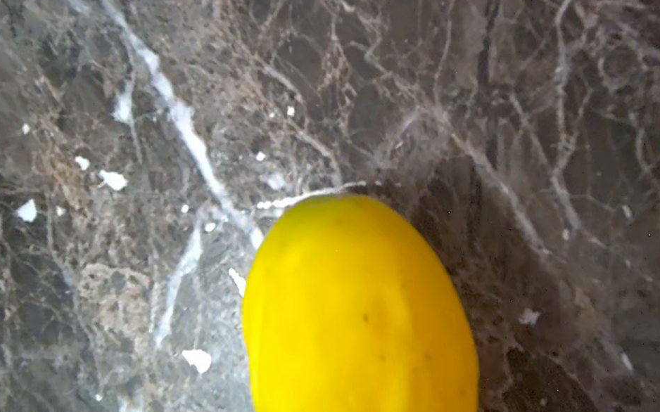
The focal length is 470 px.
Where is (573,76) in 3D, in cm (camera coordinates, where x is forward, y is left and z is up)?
(10.6, -5.8, 2.9)

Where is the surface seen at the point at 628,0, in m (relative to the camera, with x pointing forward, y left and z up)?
(0.103, -0.070, 0.045)

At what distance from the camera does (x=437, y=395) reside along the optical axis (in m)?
0.08

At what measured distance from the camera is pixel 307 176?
12.5 cm

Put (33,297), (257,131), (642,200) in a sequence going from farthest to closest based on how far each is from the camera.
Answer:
(33,297) → (257,131) → (642,200)

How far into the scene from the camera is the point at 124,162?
141 millimetres

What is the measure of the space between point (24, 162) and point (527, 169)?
0.477 feet

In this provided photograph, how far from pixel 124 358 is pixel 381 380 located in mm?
91

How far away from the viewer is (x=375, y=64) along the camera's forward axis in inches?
4.72

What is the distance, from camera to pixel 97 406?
142mm

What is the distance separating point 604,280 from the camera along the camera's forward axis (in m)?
0.10

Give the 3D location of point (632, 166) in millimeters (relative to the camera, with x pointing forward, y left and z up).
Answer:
(103, -69, 8)

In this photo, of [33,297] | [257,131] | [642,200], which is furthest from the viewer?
[33,297]

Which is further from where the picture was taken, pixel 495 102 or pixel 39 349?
pixel 39 349

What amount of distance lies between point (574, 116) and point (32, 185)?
0.503 feet

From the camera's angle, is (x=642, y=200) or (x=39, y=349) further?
(x=39, y=349)

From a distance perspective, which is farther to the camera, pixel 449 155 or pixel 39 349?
pixel 39 349

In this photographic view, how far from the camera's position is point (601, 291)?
0.10 metres

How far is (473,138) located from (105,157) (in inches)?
4.10

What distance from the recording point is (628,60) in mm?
103

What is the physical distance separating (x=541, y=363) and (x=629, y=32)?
7.5 centimetres

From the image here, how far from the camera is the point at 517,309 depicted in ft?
0.36

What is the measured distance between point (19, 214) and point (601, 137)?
164mm
